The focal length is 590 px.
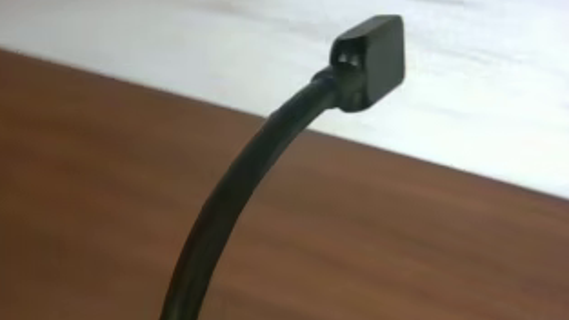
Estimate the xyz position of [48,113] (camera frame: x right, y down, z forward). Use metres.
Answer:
(-0.204, -0.041, 0.487)

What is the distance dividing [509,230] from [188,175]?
253 millimetres

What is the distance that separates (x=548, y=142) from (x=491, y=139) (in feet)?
0.115

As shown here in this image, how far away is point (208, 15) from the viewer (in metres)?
0.414

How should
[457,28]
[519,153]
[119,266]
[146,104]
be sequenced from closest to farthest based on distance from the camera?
[457,28] < [119,266] < [519,153] < [146,104]

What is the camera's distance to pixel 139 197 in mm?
463

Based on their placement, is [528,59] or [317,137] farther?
[317,137]

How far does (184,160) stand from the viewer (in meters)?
0.483

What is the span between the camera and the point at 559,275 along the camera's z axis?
478 mm

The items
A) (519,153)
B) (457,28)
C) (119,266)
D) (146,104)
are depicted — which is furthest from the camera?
(146,104)

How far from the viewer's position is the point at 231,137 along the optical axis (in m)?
0.497

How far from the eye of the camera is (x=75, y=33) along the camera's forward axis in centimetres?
46.7

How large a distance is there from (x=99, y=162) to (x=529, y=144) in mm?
324

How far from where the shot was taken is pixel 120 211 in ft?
1.496

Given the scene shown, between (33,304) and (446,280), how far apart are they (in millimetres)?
311

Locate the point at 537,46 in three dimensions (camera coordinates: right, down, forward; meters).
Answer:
(0.141, -0.064, 0.373)

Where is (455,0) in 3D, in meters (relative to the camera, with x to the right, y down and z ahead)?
(0.091, -0.087, 0.355)

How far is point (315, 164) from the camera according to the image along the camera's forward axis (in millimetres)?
496

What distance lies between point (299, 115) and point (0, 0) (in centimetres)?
42.9

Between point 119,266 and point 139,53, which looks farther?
point 139,53

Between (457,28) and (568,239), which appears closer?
(457,28)

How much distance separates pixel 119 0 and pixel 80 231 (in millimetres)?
178

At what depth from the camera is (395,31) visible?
0.428ft
